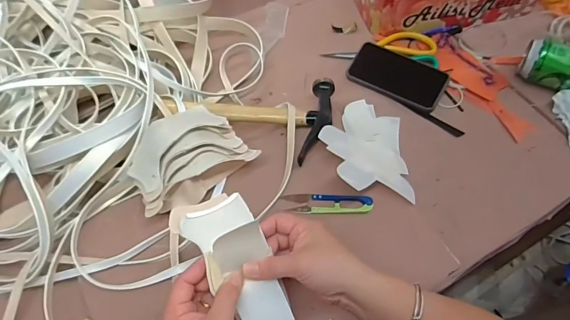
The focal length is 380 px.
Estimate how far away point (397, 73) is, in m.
0.623
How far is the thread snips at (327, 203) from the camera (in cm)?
50.3
